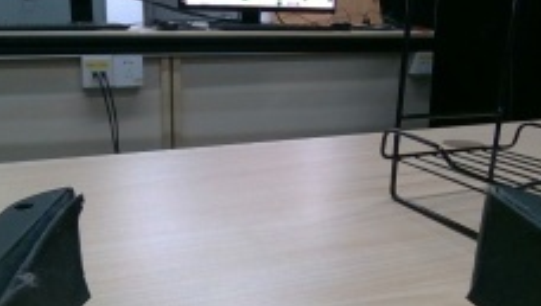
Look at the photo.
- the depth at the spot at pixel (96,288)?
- 10.2 inches from the camera.
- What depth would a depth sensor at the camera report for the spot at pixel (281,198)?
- The camera is 15.8 inches from the spot at pixel (281,198).
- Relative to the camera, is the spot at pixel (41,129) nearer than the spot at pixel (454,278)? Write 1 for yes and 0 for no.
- 0
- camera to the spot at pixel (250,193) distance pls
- 16.2 inches.
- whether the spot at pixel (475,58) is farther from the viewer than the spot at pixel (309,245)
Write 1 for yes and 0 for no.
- 1
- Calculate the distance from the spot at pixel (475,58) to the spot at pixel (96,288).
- Estimated: 46.8 inches.
